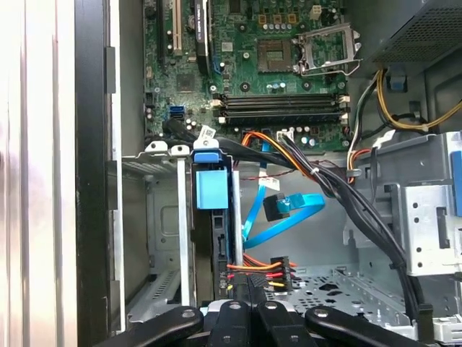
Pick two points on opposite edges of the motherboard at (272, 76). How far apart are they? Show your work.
Actual size ≈ 24.0 cm
Edges: (145, 76), (345, 76)
Size in the image = 345 - 145 = 200 px
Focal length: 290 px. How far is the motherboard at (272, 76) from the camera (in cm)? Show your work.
Distance from the camera = focal length * actual size / size in the image = 290 * 24.0 / 200 = 34.8 cm
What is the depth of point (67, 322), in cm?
34.0
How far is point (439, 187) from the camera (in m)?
0.195
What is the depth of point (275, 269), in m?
0.205
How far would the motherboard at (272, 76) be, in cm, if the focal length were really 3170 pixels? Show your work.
Distance from the camera = focal length * actual size / size in the image = 3170 * 24.0 / 200 = 380.4 cm
